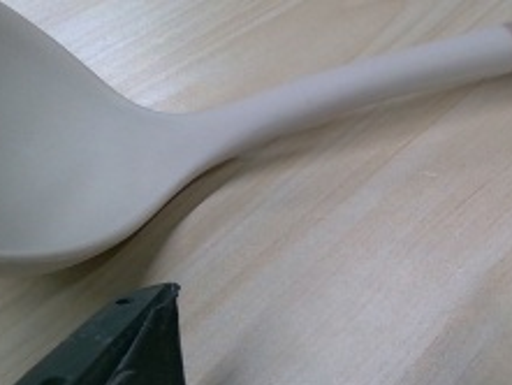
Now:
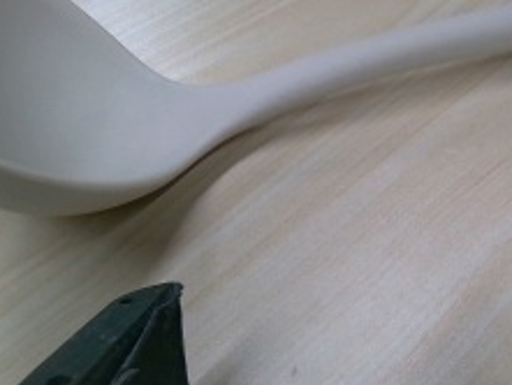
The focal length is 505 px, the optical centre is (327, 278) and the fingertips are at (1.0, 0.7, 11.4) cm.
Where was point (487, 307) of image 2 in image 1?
[473, 334]
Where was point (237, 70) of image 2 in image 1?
[211, 96]
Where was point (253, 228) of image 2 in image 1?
[228, 261]
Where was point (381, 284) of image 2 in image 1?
[361, 318]
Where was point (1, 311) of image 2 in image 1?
out of view
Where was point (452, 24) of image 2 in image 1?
[433, 50]
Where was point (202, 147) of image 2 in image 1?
[176, 184]
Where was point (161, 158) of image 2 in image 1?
[134, 200]
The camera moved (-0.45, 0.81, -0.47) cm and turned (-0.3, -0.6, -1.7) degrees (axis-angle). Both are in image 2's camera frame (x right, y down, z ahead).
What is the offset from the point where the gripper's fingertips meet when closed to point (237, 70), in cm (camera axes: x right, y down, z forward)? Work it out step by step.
Same point in image 1: (211, 96)
Lens distortion: small
Corrected for the turn = (211, 96) rotated by (0.3, 0.6, 1.7) degrees = (222, 90)
Shift in y = 90 − 70 = 20 px
Pixels from centre = 90 − 278 = -188 px
Depth = (focal length × move down − pixels from centre × move ahead) / shift = (505 × 0.81 − (-188) × (-0.47)) / 20 = (409.05 − 88.36) / 20 = 320.69 / 20 = 16.0 cm
Right of the camera = (x − centre x) × depth / focal length = (237 − 327) × 16.0 / 505 = -2.9 cm
Down from the camera = (y − centre y) × depth / focal length = (70 − 278) × 16.0 / 505 = -6.6 cm
From the fingertips = (right, down, depth) − fingertips = (-2.9, -6.6, 16.0) − (1.0, 0.7, 11.4) = (-3.9, -7.3, 4.6) cm
Would the fingertips close on that exact spot? no
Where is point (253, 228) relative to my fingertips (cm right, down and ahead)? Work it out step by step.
Same point in image 1: (228, 261)
Lens distortion: small
Corrected for the turn = (228, 261) rotated by (0.3, 0.6, 1.7) degrees = (234, 256)
Shift in y = 256 − 228 = 28 px
Pixels from centre = 256 − 278 = -22 px
Depth = (focal length × move down − pixels from centre × move ahead) / shift = (505 × 0.81 − (-22) × (-0.47)) / 28 = (409.05 − 10.34) / 28 = 398.71 / 28 = 14.2 cm
Right of the camera = (x − centre x) × depth / focal length = (253 − 327) × 14.2 / 505 = -2.1 cm
Down from the camera = (y − centre y) × depth / focal length = (228 − 278) × 14.2 / 505 = -1.4 cm
From the fingertips = (right, down, depth) − fingertips = (-2.1, -1.4, 14.2) − (1.0, 0.7, 11.4) = (-3.1, -2.1, 2.8) cm
Would the fingertips close on that exact spot? no
